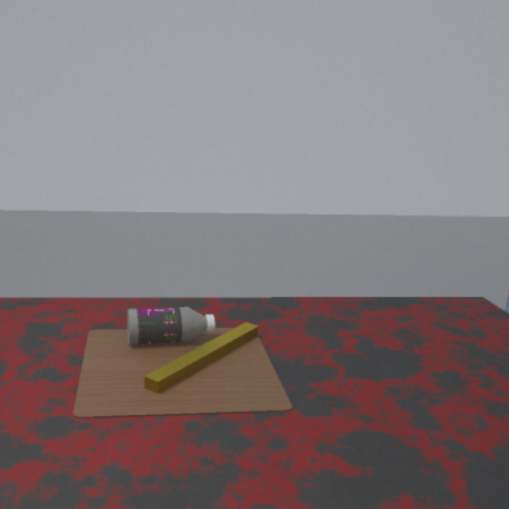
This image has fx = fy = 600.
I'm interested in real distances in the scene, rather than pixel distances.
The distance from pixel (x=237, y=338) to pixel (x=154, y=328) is 5.8 inches.
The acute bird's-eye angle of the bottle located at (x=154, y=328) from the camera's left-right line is 16°.
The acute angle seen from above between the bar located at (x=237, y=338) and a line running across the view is 58°.
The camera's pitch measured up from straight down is 75°.
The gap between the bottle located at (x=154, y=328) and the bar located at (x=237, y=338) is 0.8 inches.
